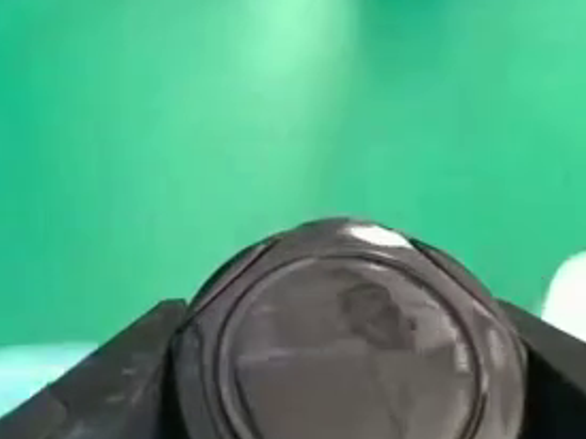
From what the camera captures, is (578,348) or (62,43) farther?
(62,43)

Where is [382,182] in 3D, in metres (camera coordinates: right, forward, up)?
(0.047, 0.371, 0.020)

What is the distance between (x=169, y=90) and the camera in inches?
15.08

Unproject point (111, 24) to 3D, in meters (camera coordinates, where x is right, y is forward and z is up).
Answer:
(-0.107, 0.401, 0.115)

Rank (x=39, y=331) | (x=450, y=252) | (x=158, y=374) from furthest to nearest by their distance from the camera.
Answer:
(x=450, y=252), (x=39, y=331), (x=158, y=374)

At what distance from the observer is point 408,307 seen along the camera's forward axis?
0.296 feet

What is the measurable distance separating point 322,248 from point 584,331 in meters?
0.23

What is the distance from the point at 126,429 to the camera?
65 millimetres

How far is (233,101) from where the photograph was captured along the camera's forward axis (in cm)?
38.5

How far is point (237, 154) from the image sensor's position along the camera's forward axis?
0.37 metres

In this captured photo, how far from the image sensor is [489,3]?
1.457 feet

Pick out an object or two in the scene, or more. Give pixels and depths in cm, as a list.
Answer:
- black-lidded spice jar (348, 376): 8.6 cm

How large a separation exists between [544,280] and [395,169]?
95 mm

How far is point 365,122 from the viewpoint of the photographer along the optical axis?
0.39 meters

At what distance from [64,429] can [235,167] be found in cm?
30.5

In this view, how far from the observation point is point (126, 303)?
0.32 meters

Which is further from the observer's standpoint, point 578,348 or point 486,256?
point 486,256

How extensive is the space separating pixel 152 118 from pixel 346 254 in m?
0.30
